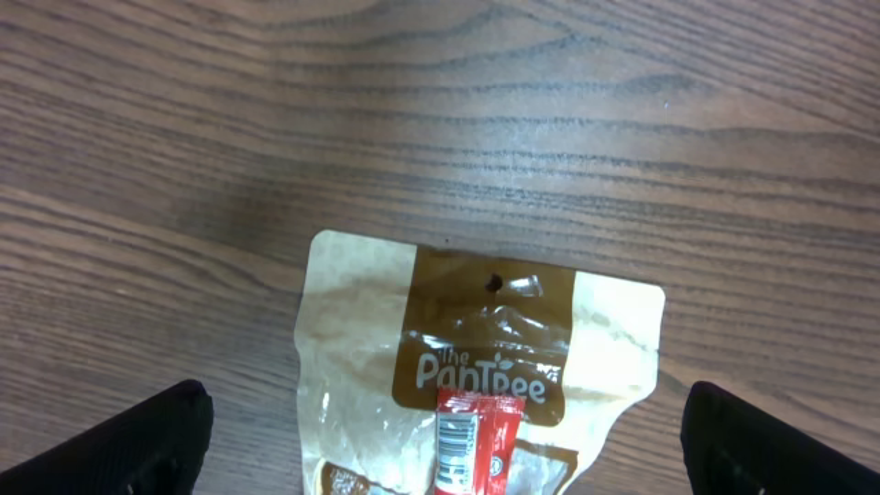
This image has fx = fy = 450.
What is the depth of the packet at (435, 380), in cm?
19.3
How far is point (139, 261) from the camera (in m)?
0.186
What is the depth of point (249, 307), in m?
0.192
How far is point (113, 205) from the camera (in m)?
0.180
